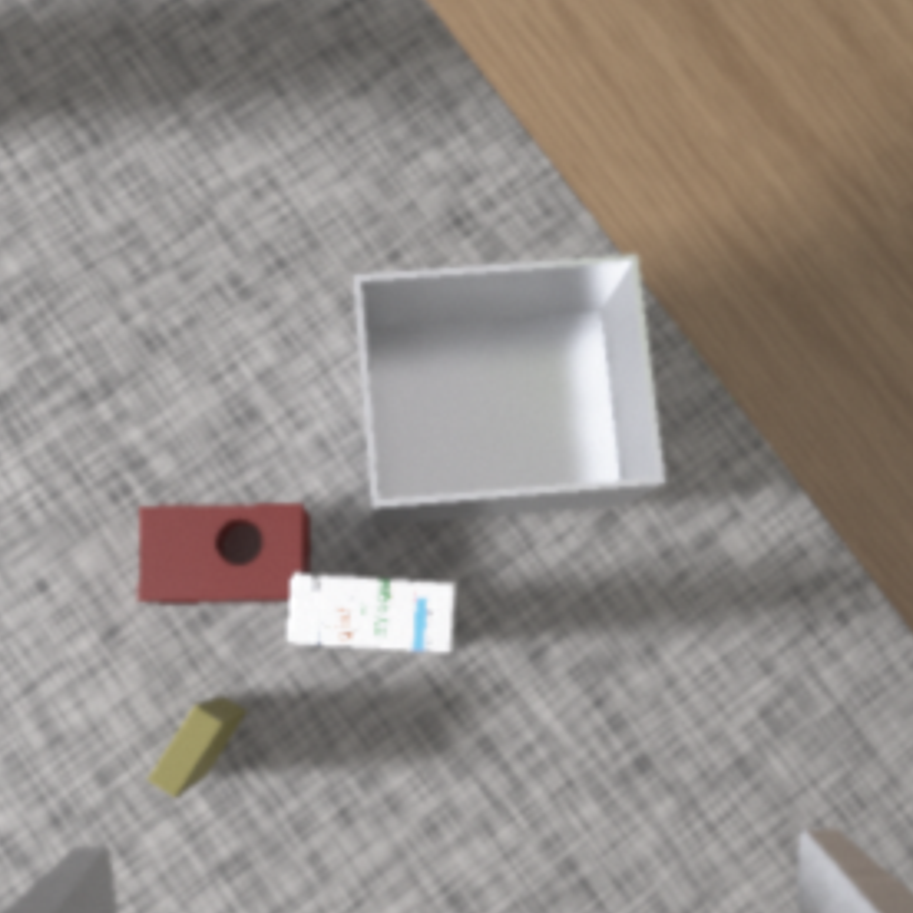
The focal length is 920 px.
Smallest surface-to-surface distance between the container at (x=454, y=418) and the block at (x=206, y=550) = 28 millimetres
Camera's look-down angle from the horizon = 78 deg
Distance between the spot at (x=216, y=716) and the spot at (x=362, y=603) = 112 millimetres
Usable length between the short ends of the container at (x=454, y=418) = 109 millimetres
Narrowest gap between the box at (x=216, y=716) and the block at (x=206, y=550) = 39 millimetres
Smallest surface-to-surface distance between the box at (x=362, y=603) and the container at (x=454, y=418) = 33 millimetres
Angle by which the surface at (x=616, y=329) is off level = 89 deg
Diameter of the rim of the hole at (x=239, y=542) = 19 millimetres
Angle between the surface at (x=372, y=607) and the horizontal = 0 deg
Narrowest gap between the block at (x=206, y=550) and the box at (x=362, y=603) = 7 millimetres
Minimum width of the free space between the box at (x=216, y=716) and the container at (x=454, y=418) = 98 millimetres
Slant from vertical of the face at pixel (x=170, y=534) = 90 deg
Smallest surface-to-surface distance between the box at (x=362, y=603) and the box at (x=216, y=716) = 45 millimetres
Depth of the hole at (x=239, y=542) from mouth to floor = 17 millimetres
